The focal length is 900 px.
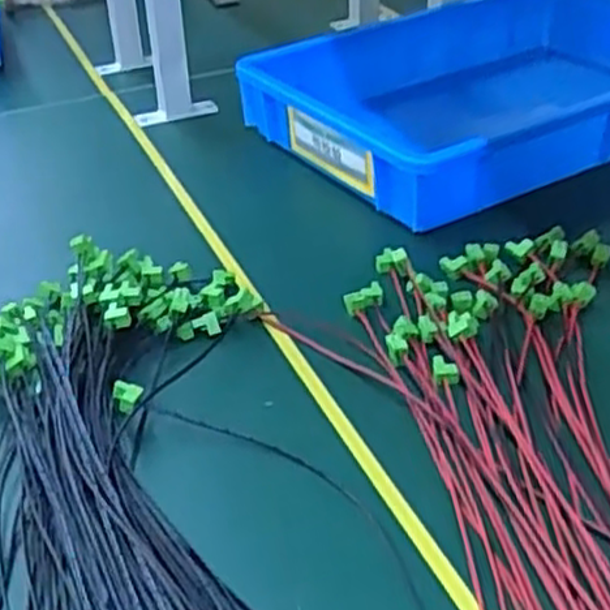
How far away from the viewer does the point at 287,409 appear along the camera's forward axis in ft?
1.849

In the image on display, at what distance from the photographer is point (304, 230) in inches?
29.09

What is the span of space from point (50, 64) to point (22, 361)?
574 mm

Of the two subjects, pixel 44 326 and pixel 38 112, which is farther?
pixel 38 112

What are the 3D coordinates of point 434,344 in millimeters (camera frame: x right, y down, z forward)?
(85, 26, 605)

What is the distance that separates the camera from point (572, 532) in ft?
1.586

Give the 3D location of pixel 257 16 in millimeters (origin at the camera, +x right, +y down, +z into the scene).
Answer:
(-71, -424, 1318)

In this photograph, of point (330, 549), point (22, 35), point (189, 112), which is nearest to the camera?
point (330, 549)

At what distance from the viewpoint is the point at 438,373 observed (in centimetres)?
58.2

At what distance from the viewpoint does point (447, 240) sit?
0.738 meters

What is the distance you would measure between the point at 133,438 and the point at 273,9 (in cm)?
94.4

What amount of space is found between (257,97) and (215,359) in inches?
13.96

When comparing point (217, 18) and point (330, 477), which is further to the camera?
point (217, 18)

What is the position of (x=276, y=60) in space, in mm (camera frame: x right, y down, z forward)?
(-28, -238, 877)

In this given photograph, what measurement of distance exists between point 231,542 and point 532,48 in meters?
0.754

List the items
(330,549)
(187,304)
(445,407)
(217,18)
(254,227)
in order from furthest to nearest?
(217,18)
(254,227)
(187,304)
(445,407)
(330,549)

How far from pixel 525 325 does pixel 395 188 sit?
0.563 ft

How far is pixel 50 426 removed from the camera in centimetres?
53.3

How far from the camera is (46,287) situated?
2.159 feet

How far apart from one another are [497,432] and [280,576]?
0.164m

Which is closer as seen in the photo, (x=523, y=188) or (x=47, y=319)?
(x=47, y=319)

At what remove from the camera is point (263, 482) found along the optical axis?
0.519 meters

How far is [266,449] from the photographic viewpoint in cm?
53.6
